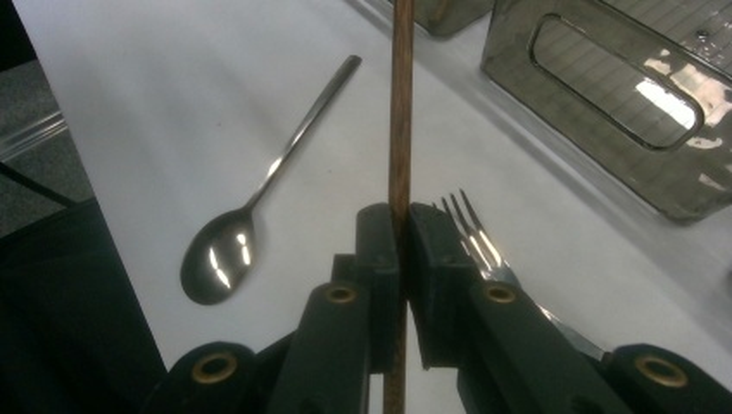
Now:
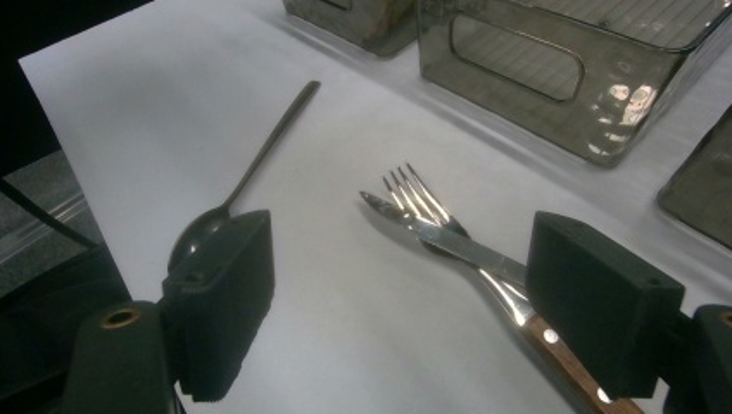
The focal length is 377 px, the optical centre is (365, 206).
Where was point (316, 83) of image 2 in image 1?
[357, 59]
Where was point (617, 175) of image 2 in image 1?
[691, 235]
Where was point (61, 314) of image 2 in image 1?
[58, 291]
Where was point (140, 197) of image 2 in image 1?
[148, 178]
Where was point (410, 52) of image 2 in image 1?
[469, 35]
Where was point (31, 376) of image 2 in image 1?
[29, 364]
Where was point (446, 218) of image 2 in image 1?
[497, 261]
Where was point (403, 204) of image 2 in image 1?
hidden
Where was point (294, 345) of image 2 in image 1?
hidden
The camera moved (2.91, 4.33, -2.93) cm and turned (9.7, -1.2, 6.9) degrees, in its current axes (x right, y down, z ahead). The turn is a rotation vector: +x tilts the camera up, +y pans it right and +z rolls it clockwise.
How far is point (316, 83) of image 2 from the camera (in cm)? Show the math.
Match in image 1: (357, 59)
Lens distortion: small
With the camera's turn undone = (357, 59) rotated by (-9.7, 1.2, -6.9) degrees = (352, 130)
Disparity in y = 130 - 83 = 47 px
Pixels from centre = 130 - 206 = -76 px
Depth = (focal length · move down - pixels from centre · move ahead) / disparity = (377 · 4.33 - (-76) · (-2.93)) / 47 = (1632.41 - 222.68) / 47 = 1409.73 / 47 = 30.0 cm
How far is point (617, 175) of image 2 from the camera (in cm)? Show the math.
Match in image 1: (691, 235)
Lens distortion: small
With the camera's turn undone = (691, 235) rotated by (-9.7, 1.2, -6.9) degrees = (717, 260)
Disparity in x = 717 - 617 = 100 px
Pixels from centre = 717 - 365 = 352 px
Depth = (focal length · move right - pixels from centre · move ahead) / disparity = (377 · 2.91 - 352 · (-2.93)) / 100 = (1097.07 - (-1031.36)) / 100 = 2128.43 / 100 = 21.3 cm
